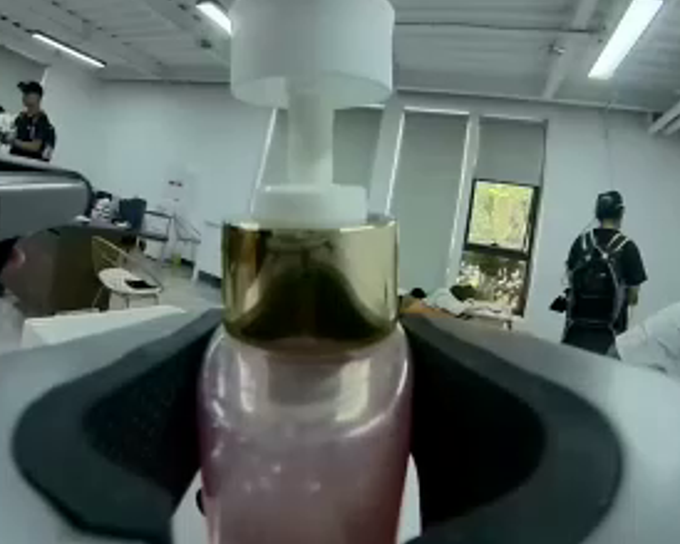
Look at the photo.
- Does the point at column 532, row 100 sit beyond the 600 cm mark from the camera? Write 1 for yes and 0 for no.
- 0
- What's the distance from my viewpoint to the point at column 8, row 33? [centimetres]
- Roughly 358.7 cm from the viewpoint.
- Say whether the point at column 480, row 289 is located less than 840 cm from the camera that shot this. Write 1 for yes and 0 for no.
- 1
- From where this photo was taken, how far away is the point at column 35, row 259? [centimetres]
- It's 197.1 cm away.
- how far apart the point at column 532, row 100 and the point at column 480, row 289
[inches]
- Close to 81.6 in.
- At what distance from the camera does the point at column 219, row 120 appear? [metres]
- I'd say 4.605 m.
